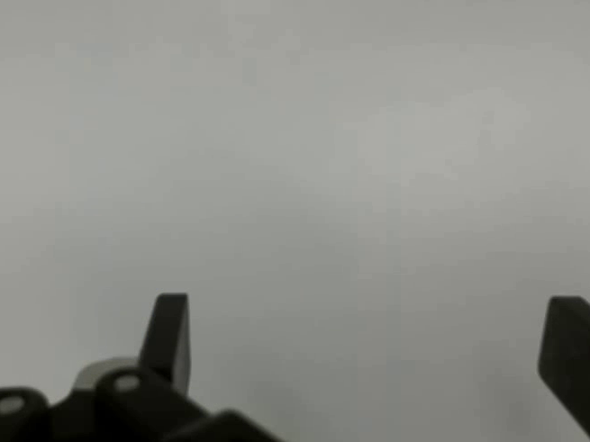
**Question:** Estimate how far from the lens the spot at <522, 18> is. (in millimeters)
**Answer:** About 284 mm

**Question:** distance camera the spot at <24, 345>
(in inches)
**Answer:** About 12.6 in

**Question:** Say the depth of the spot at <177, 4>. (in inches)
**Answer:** About 12.5 in

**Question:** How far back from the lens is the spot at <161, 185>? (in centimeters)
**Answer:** About 31.2 cm

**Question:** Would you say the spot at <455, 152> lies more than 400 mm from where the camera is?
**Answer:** Nope

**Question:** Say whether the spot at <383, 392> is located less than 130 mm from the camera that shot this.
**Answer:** Nope

